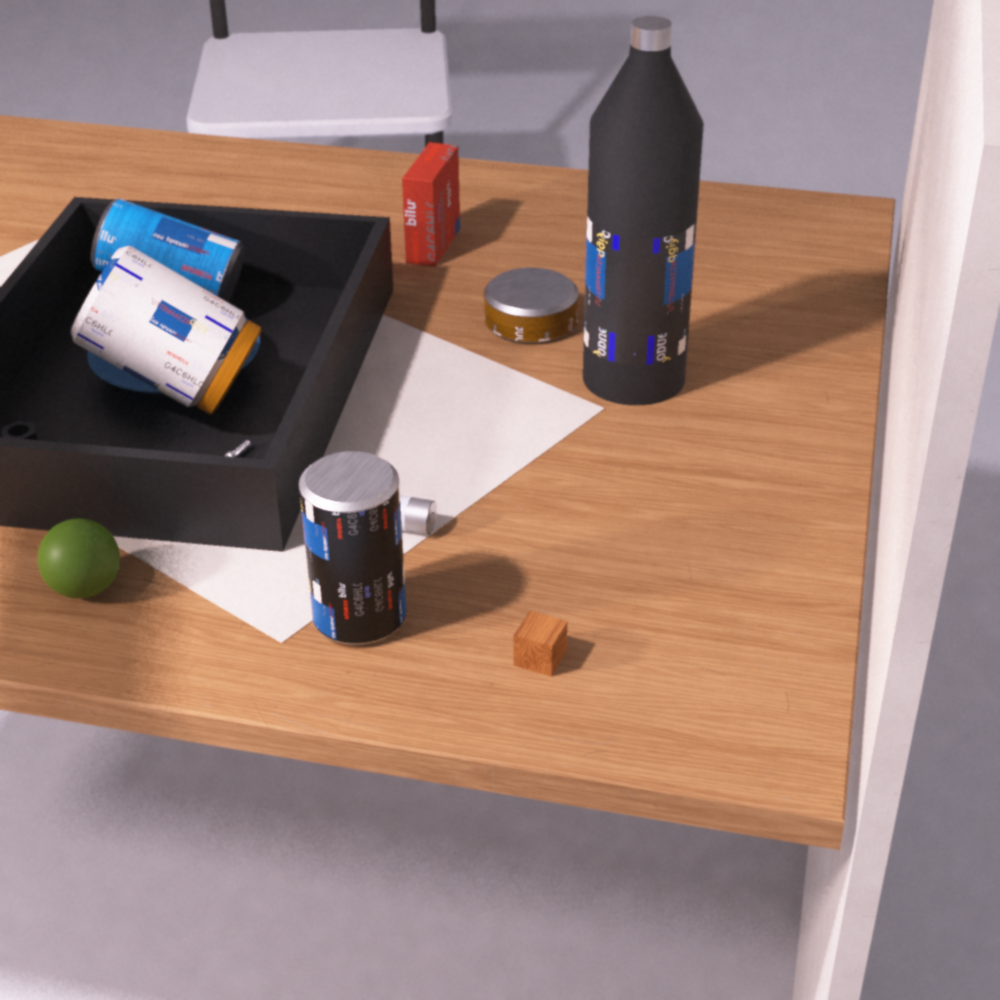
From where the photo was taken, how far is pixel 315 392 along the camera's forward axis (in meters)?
1.26

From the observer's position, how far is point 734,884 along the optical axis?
196.2 centimetres

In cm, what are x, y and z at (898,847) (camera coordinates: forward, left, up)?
(200.8, -49.3, -42.9)

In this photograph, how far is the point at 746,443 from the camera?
1313 mm

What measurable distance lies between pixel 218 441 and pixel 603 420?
315 mm

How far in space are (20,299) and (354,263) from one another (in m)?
0.30

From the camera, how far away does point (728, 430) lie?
1329 millimetres

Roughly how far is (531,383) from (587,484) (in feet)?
0.50

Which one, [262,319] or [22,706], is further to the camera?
[262,319]

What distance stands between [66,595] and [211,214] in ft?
1.57

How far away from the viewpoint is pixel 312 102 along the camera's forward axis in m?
2.73

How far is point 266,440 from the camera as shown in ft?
4.31

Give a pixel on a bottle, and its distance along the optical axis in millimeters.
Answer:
(641, 225), 1260 millimeters

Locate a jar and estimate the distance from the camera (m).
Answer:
[165,330], 1.250 m

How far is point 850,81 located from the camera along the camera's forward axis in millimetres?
3973

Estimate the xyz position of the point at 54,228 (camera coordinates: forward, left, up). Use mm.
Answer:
(1461, 401, 244)

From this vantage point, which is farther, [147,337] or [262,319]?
[262,319]

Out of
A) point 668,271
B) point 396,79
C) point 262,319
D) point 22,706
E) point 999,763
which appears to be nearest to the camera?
point 22,706

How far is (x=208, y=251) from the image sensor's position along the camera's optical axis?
1426 millimetres
